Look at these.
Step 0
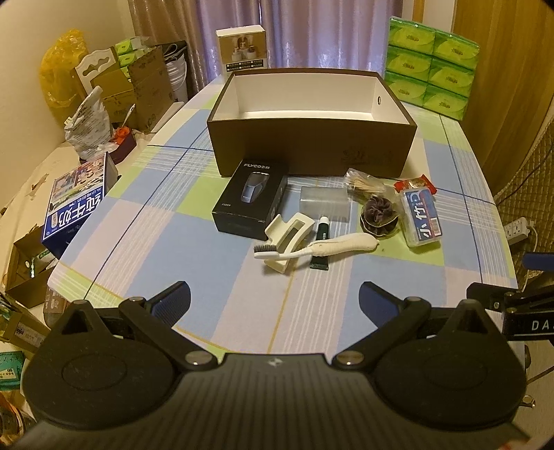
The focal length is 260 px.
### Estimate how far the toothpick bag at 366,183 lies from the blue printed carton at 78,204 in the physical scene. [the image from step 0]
66.3 cm

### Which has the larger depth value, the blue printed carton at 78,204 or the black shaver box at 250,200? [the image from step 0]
the blue printed carton

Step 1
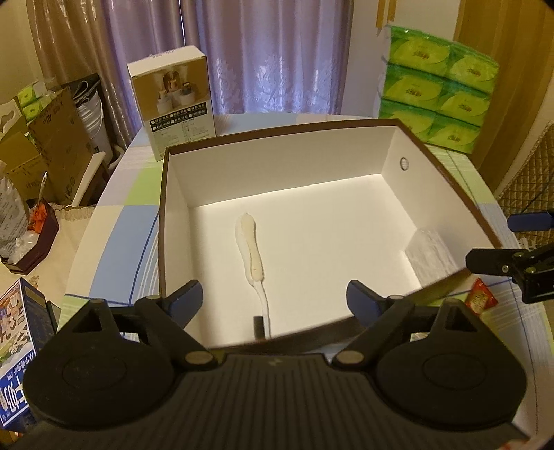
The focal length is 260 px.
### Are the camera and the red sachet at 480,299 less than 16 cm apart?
nope

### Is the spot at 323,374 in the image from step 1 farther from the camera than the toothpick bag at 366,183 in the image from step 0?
nope

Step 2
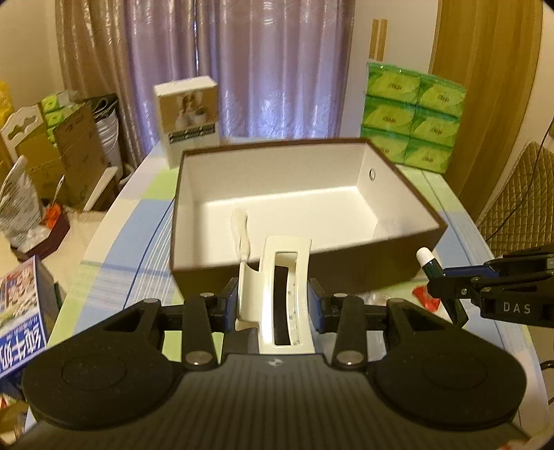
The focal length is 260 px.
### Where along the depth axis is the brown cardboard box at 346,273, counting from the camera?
29.4 cm

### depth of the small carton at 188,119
51.1 cm

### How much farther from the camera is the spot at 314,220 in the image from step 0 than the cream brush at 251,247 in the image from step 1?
6.0 cm

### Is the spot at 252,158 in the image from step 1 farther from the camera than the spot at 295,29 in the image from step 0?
nope

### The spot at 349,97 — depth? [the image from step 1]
122.1 cm

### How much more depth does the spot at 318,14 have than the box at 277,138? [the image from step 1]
60.8 cm

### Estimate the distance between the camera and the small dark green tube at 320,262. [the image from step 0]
34.1 cm

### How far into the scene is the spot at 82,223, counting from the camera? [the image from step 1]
71.1 cm

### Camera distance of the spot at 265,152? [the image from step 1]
34.1 cm

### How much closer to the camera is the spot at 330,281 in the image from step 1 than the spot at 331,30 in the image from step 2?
75.2 cm

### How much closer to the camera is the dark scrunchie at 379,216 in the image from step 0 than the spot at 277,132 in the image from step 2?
117.5 cm

